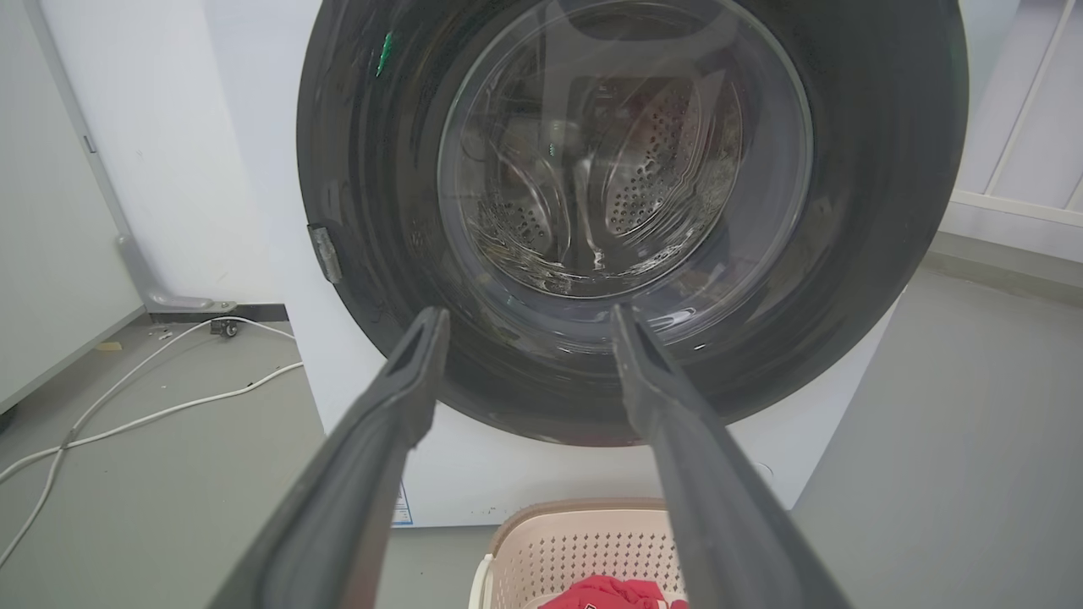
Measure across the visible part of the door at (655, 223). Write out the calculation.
Actual span ≈ 49.1 cm
Edges: (307, 223), (938, 223)
Span in the image = 938 - 307 = 631 px
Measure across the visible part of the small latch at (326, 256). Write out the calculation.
Actual span ≈ 4.8 cm
Edges: (317, 226), (336, 284)
Span in the image = sqrt((336 - 317)^2 + (284 - 226)^2) = 61 px
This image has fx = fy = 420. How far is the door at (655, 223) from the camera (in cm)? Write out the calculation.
Depth = focal length * actual span / span in the image = 420 * 49.1 / 631 = 32.7 cm
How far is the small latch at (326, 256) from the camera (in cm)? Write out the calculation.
Depth = focal length * actual span / span in the image = 420 * 4.8 / 61 = 33.0 cm
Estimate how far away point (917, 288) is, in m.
1.222
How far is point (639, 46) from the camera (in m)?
0.314
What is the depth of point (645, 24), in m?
0.302
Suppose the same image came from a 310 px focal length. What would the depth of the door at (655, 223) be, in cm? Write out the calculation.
Depth = focal length * actual span / span in the image = 310 * 49.1 / 631 = 24.1 cm
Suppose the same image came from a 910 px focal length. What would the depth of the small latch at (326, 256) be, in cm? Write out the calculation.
Depth = focal length * actual span / span in the image = 910 * 4.8 / 61 = 71.6 cm
